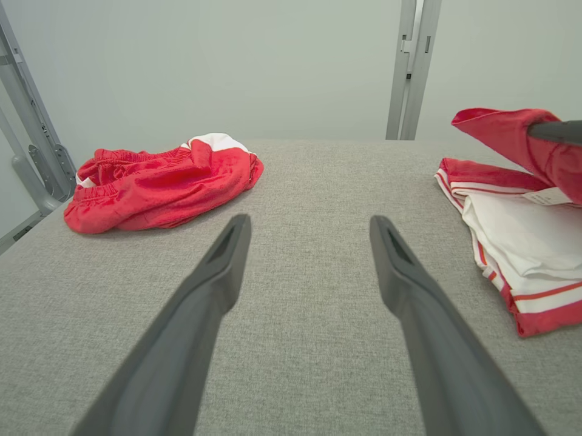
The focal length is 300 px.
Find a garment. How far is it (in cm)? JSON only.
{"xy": [143, 190], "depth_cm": 28.9}
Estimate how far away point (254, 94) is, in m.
0.775
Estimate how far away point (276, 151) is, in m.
0.458
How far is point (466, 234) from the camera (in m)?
0.279
